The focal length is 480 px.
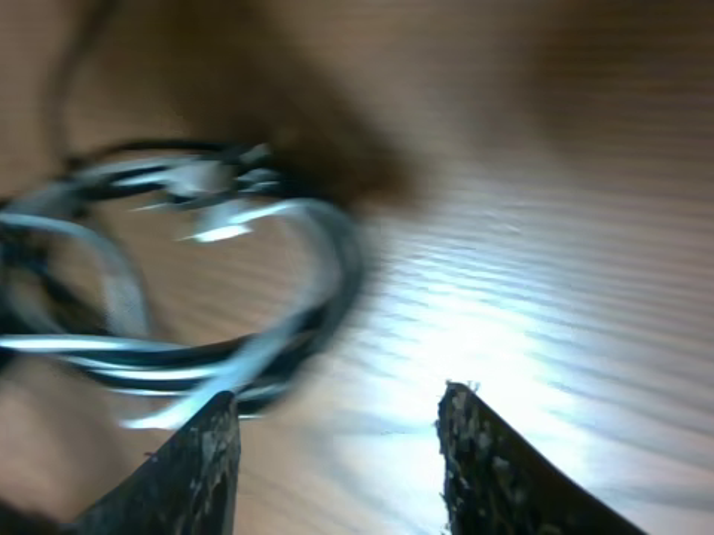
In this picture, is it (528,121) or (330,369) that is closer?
(528,121)

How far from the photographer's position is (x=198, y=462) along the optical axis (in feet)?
0.259

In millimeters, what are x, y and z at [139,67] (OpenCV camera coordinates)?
(-98, -90, 210)

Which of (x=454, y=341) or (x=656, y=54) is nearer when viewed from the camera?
(x=656, y=54)

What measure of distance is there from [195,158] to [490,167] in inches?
4.94

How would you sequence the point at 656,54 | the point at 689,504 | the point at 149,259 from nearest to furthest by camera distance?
the point at 656,54 → the point at 689,504 → the point at 149,259

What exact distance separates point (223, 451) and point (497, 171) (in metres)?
0.123

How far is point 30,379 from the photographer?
31.2 cm

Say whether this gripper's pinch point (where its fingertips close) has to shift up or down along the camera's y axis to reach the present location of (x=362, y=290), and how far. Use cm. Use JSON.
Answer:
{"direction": "up", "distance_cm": 2.5}

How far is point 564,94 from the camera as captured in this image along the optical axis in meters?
0.151

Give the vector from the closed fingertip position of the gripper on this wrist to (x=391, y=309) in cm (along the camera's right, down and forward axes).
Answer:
(1.9, -1.8, 9.8)

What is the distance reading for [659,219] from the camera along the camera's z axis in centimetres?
15.0

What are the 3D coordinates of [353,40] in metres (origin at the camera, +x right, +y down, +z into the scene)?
(-0.001, -0.081, 0.171)

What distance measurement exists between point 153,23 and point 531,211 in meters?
0.173

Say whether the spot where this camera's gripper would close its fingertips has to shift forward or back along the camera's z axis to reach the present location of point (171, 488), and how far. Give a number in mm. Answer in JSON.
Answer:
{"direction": "back", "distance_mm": 26}

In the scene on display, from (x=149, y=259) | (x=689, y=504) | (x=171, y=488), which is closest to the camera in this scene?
(x=171, y=488)

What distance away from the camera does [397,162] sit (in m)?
0.176

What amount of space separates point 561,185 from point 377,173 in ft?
0.206

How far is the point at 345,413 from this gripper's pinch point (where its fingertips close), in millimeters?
124

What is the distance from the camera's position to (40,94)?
0.238m

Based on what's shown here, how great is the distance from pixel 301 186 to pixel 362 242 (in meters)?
0.034

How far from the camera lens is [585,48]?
0.478 ft

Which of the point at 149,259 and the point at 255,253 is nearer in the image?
the point at 255,253

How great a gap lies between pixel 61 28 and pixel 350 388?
21.8 centimetres

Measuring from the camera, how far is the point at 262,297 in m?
0.216

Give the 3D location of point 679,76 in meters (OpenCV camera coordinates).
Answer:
(0.090, -0.054, 0.139)

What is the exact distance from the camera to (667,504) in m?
0.171
